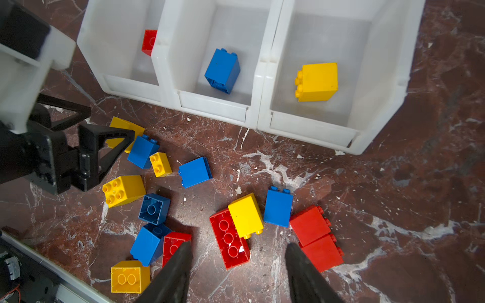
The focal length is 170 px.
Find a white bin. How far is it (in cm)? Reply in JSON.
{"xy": [359, 34], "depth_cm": 22.6}
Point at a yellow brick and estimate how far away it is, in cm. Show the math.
Pixel: (130, 275)
Edges: (111, 276), (150, 276)
Apparent size = 150 - 111 = 39 px
Real size ≈ 5.3 cm
Depth = focal length × real size / apparent size = 170 × 5.3 / 39 = 23.1 cm
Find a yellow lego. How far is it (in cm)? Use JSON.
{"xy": [317, 78], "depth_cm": 20.0}
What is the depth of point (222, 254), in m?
0.217
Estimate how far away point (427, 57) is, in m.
0.213
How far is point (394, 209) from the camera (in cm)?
20.7
